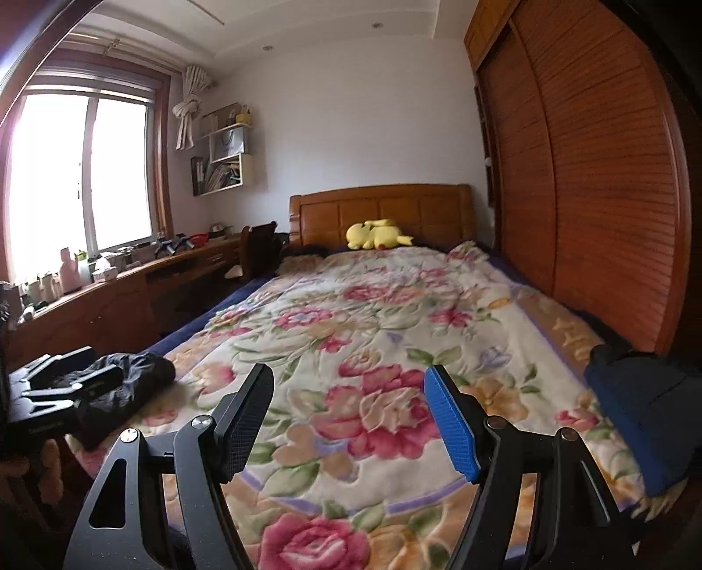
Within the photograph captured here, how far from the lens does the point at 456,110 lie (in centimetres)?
161.6

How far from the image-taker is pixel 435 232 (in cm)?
188.6

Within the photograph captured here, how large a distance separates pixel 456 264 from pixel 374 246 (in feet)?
2.284

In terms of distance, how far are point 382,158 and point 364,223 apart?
0.582 meters

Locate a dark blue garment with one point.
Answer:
[635, 412]

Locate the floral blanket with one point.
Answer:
[373,329]

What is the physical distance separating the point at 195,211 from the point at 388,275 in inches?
73.21

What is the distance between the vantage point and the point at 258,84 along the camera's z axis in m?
1.661

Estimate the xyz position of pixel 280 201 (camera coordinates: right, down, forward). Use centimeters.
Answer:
(-59.0, -81.0, 203.0)

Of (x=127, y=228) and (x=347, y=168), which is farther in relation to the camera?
(x=347, y=168)

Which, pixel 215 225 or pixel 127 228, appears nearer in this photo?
pixel 127 228

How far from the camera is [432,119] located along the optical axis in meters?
1.679

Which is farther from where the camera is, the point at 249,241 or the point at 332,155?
the point at 332,155

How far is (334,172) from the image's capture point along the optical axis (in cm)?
191.8

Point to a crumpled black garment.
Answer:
(127,381)

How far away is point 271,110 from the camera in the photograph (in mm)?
1752

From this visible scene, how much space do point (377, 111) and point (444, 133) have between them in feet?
1.802

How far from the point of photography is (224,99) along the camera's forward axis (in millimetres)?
1702

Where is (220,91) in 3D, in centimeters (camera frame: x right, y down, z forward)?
(-120.4, -190.5, 167.0)

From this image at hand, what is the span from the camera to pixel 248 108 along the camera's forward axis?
5.363ft

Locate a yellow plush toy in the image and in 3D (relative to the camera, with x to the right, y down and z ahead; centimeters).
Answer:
[377,234], at (15.5, -43.1, 170.7)
